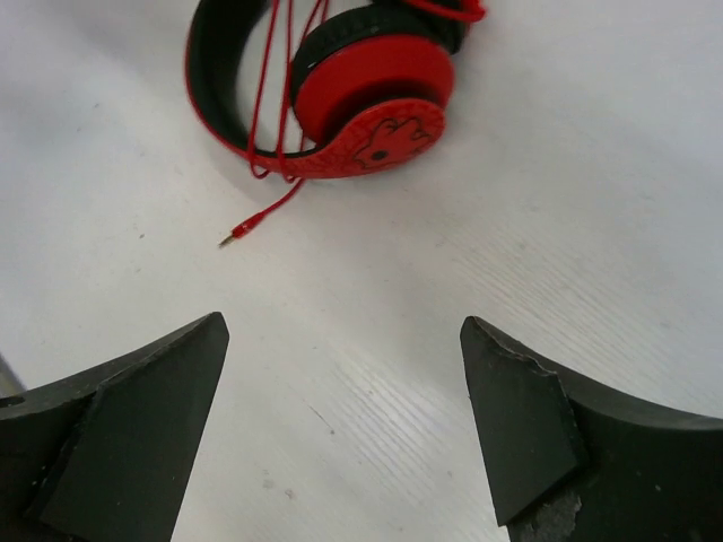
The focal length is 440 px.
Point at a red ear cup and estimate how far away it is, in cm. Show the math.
Position in the image: (373, 55)
Edge pixels: (291, 90), (440, 46)
Span in the image = sqrt((440 - 291)^2 + (90 - 46)^2) = 155 px
Actual span: about 7.6 cm
Distance = focal length * actual span / span in the image = 440 * 7.6 / 155 = 21.6 cm
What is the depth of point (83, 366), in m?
0.328
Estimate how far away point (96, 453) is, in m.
0.076
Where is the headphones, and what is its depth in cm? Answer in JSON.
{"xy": [369, 85], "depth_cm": 20.6}
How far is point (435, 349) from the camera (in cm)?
25.9
